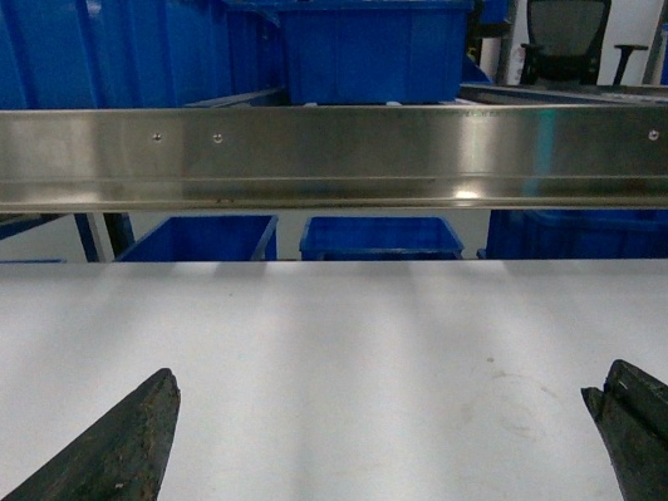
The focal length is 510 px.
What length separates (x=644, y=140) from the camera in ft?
1.564

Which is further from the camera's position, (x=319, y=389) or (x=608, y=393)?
(x=319, y=389)

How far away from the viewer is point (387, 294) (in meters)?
0.521

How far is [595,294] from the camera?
0.514 m

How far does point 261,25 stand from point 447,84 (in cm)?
36.5

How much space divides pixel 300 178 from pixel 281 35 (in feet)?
1.739

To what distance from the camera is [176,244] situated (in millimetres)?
1548

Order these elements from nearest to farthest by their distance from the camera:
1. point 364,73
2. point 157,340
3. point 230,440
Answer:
point 230,440 → point 157,340 → point 364,73

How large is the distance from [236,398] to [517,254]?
70.4 cm

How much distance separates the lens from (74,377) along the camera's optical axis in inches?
16.48

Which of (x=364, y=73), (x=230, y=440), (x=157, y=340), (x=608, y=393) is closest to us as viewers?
(x=608, y=393)

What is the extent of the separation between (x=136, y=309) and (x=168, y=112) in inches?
7.59

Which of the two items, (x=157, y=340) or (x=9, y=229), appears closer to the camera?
(x=157, y=340)

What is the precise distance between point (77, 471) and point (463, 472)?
0.994 feet

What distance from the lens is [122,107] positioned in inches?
19.44

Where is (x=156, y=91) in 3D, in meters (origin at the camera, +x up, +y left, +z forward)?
(0.169, 0.187, 0.550)

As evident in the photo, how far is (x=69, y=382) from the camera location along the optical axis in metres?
0.414

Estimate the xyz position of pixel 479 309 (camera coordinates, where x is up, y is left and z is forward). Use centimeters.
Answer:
(-5.8, -14.3, 49.4)

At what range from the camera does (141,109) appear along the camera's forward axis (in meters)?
0.471

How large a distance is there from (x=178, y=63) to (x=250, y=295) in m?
0.304

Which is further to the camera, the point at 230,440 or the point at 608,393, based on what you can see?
the point at 230,440

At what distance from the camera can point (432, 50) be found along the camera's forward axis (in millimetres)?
934

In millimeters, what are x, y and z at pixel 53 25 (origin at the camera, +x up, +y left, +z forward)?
(198, 247, 463)
